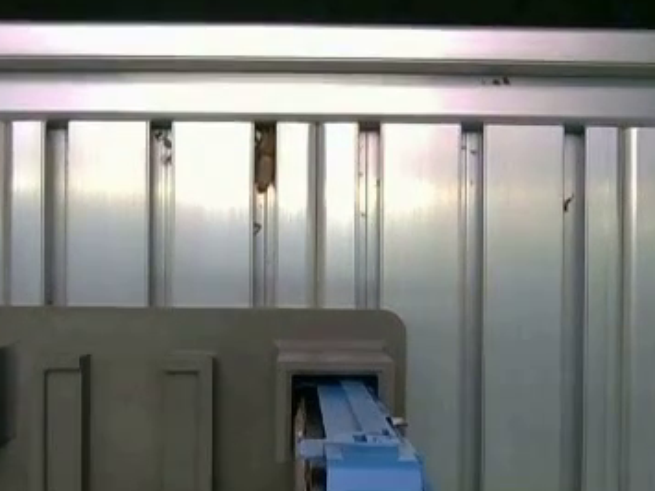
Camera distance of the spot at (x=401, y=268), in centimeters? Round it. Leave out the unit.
28

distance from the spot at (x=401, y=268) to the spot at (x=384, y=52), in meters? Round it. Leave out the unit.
0.08

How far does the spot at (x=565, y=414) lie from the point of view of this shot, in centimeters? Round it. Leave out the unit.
28

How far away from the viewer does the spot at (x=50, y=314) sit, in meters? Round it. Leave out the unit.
0.27

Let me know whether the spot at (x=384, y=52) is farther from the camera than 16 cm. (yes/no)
yes

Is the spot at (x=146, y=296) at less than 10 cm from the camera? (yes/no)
no

